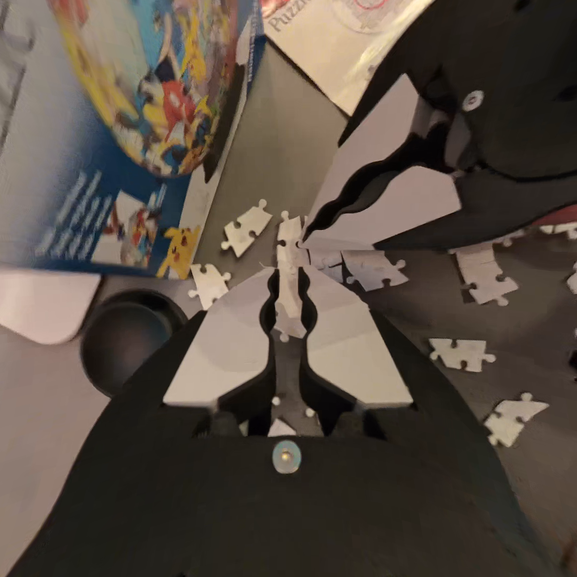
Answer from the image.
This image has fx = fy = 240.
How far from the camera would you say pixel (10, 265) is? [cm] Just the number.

7.3

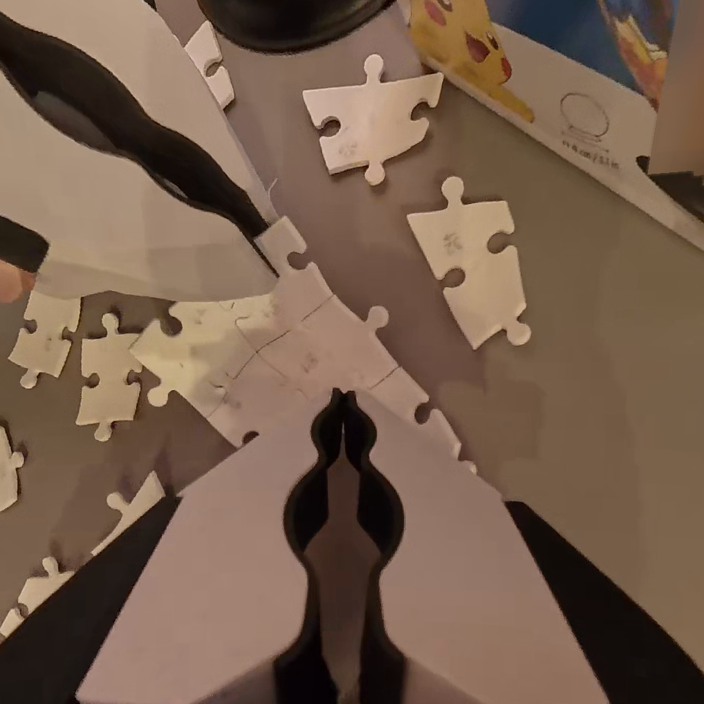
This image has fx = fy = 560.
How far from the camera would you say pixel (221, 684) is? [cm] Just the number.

5.9

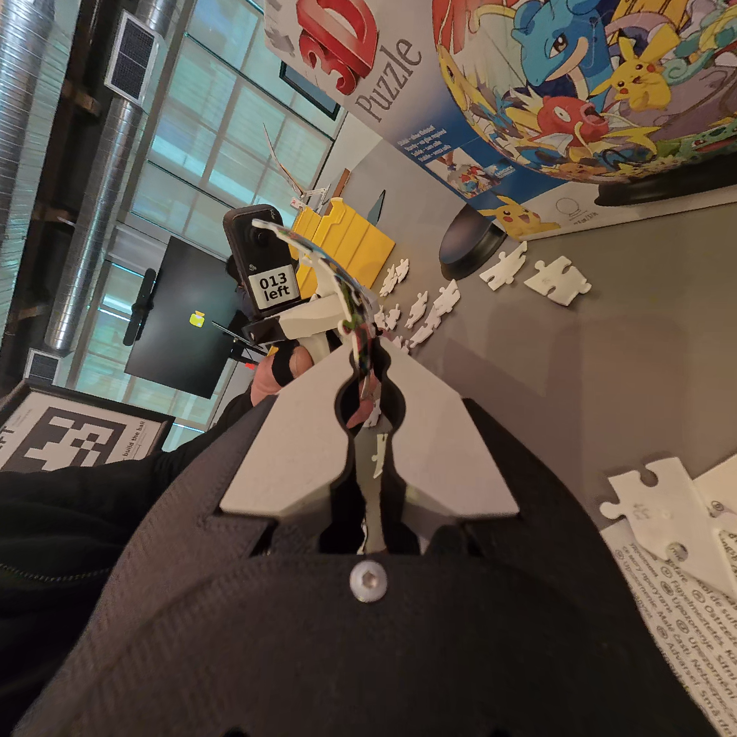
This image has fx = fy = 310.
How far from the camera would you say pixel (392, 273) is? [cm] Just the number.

42.7

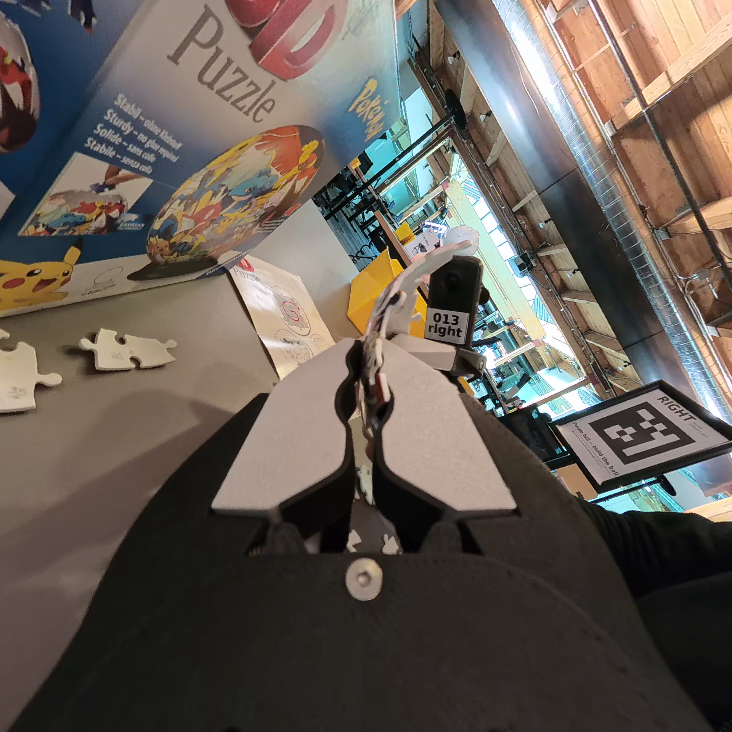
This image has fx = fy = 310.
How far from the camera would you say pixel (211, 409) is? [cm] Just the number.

19.0

